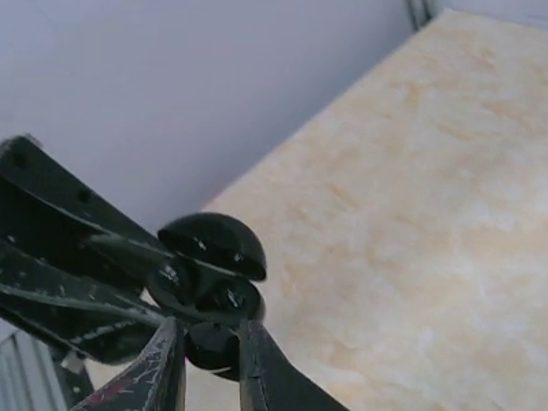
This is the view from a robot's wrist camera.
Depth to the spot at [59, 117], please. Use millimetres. About 652 millimetres
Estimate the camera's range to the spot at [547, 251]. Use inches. About 19.7 inches
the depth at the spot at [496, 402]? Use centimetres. About 42.6 centimetres
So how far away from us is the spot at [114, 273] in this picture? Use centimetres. About 26.4 centimetres
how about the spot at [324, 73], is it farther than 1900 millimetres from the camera No
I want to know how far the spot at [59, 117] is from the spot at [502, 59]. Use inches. About 21.7 inches
